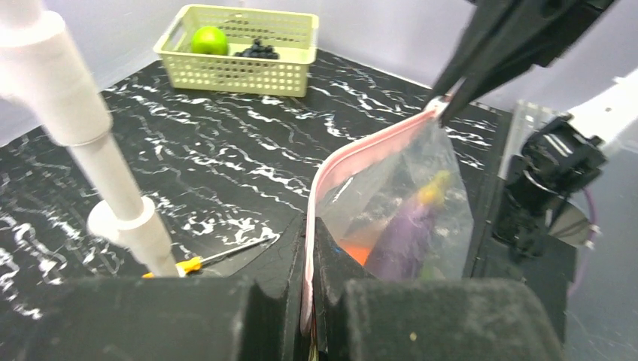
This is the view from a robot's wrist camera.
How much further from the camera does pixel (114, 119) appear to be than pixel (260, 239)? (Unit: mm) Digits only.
136
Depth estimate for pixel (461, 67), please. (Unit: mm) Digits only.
191
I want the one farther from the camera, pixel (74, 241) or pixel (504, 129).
pixel (504, 129)
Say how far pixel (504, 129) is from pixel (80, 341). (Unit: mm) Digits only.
751
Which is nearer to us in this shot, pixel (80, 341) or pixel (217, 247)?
pixel (80, 341)
